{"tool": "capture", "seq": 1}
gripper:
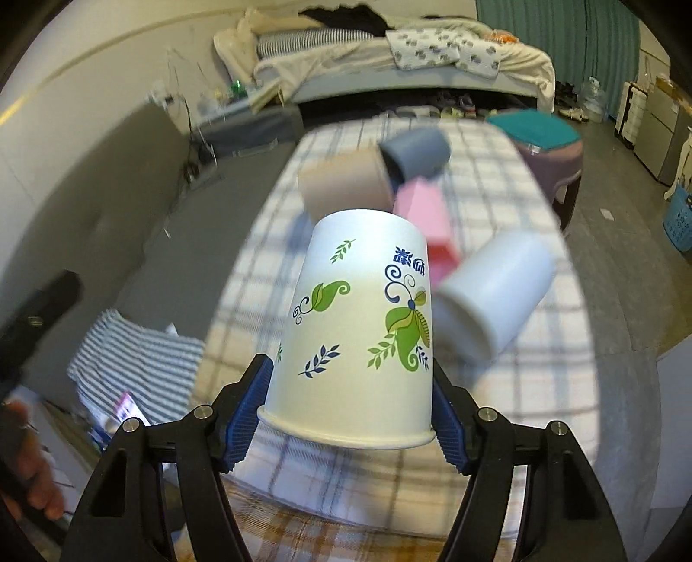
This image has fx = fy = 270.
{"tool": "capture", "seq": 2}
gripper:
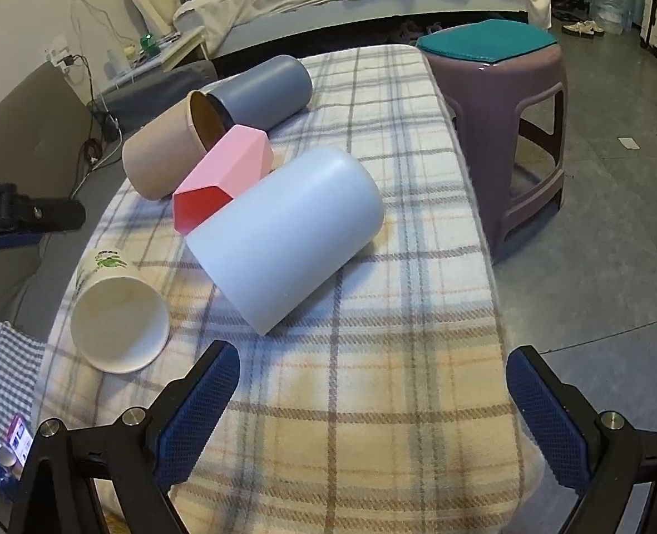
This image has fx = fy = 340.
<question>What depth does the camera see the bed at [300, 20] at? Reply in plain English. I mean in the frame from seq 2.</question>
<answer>From where the picture was taken, the bed at [300, 20] is about 136.8 cm away.</answer>
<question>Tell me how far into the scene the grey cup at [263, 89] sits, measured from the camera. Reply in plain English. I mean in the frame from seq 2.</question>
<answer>The grey cup at [263, 89] appears at a camera distance of 30.4 cm.</answer>
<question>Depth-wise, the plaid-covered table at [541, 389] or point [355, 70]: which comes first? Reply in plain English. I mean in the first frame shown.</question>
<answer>The plaid-covered table at [541, 389] and point [355, 70] differ in depth, and the closer of them is the plaid-covered table at [541, 389].</answer>
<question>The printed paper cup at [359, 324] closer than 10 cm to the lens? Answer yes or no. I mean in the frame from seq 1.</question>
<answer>Yes</answer>
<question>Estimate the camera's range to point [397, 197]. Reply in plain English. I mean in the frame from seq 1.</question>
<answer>From where the picture was taken, point [397, 197] is about 25.4 cm away.</answer>
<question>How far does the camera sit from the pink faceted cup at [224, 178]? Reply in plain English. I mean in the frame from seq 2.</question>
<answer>Along the camera's viewing axis, the pink faceted cup at [224, 178] is 21.2 cm out.</answer>
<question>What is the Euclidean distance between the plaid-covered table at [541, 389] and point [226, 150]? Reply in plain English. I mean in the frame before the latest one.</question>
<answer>The distance from the plaid-covered table at [541, 389] to point [226, 150] is 127.2 cm.</answer>
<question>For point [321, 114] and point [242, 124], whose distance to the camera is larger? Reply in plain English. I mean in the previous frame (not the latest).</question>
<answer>Between point [242, 124] and point [321, 114], the one that lies farther from the camera is point [321, 114].</answer>
